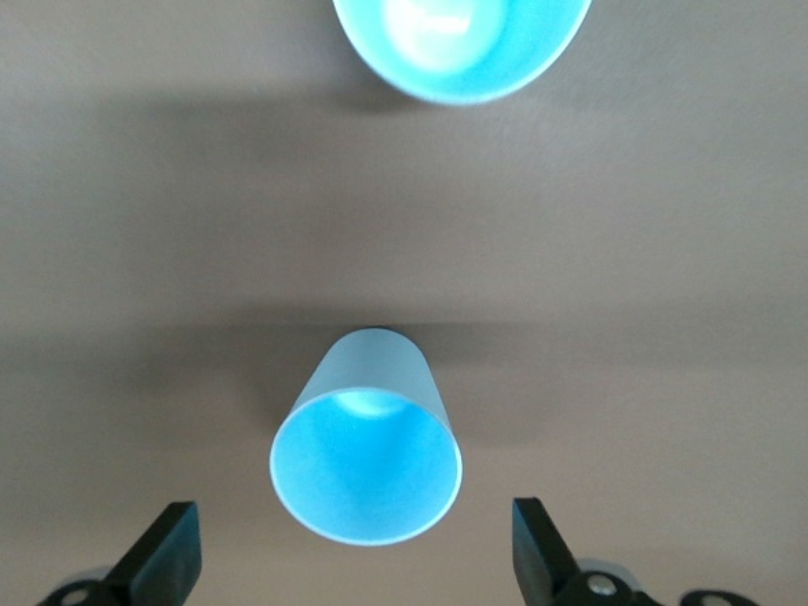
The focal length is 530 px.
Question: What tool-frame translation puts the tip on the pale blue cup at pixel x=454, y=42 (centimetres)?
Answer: Right 3.8 centimeters / up 16.8 centimeters / forward 8.4 centimeters

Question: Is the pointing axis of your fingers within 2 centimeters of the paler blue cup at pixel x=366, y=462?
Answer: No

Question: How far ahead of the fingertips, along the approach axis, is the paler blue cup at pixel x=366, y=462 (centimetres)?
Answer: ~10.9 centimeters

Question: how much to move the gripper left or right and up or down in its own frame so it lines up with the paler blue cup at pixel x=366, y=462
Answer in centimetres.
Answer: Left 0.2 centimeters / down 3.1 centimeters

